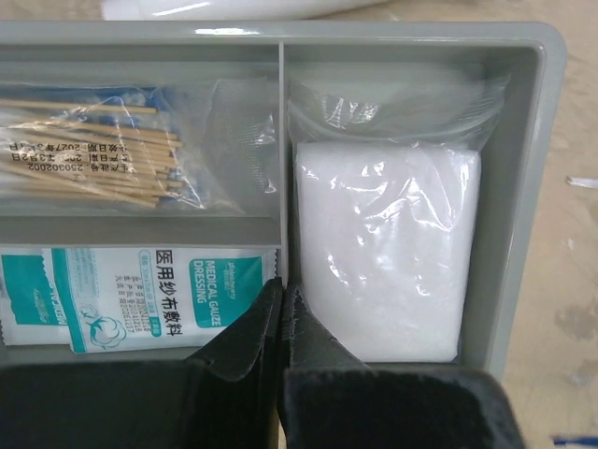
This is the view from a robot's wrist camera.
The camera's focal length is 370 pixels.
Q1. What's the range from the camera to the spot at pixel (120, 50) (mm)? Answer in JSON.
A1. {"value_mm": 114}

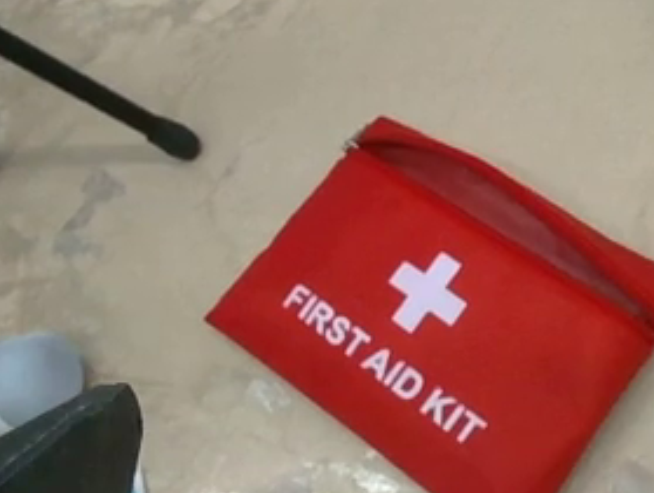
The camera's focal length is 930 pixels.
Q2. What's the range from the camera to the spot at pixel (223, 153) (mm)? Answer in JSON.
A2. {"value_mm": 514}

